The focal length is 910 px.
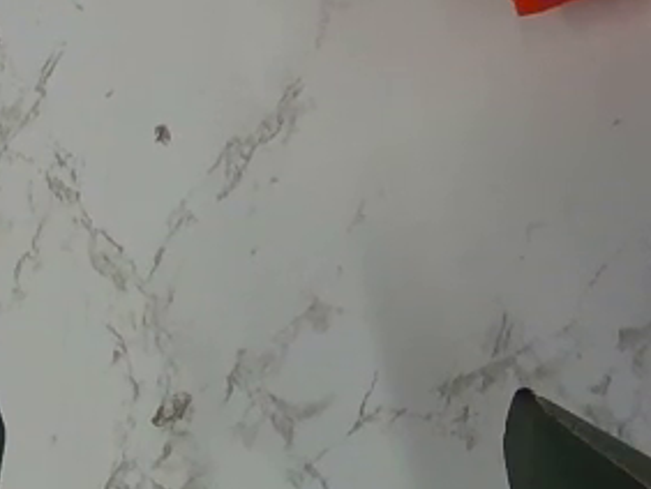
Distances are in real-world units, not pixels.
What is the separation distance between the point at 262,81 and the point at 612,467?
17.8cm

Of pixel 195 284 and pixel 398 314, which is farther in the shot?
pixel 195 284

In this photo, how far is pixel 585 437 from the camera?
12.2 centimetres

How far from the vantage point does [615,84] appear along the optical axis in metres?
0.223

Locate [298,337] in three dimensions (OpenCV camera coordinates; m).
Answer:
(-0.007, 0.025, 0.239)

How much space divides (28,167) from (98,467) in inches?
4.02

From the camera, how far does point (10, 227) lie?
0.288 metres

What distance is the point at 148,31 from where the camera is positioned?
0.933ft

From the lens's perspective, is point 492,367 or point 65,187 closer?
point 492,367

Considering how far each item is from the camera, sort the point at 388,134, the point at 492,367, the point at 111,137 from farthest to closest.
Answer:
the point at 111,137
the point at 388,134
the point at 492,367

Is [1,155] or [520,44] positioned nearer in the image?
[520,44]

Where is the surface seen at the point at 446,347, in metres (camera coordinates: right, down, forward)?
(0.029, 0.025, 0.223)

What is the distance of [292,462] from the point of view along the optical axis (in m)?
0.231

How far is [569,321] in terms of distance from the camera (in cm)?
21.3

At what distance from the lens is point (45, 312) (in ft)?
0.900

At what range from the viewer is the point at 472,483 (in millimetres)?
213

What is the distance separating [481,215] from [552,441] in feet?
0.344

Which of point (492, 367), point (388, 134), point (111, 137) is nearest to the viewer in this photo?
point (492, 367)

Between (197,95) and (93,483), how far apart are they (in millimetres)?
118

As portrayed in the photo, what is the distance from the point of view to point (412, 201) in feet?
0.773

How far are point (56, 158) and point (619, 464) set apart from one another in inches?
8.72

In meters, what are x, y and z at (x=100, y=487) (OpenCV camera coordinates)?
(-0.065, 0.070, 0.252)

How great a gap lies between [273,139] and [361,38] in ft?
0.121
